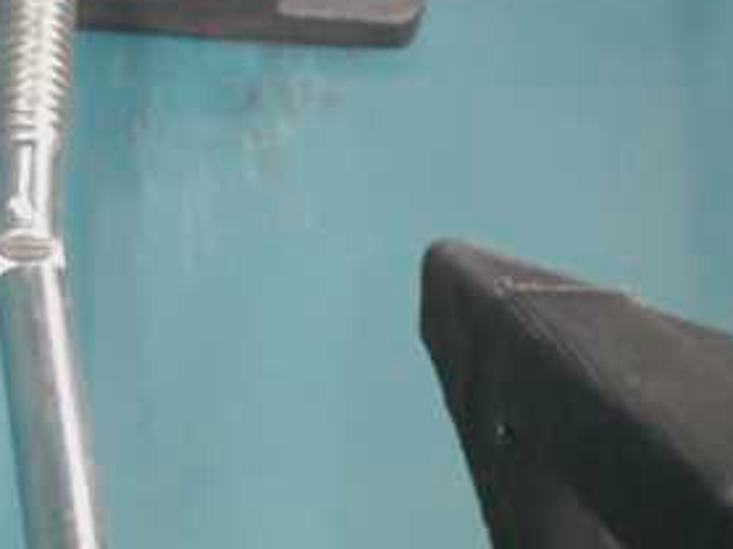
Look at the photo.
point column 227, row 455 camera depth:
298 millimetres
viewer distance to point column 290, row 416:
305 millimetres
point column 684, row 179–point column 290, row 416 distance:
105 millimetres
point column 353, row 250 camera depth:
328 millimetres
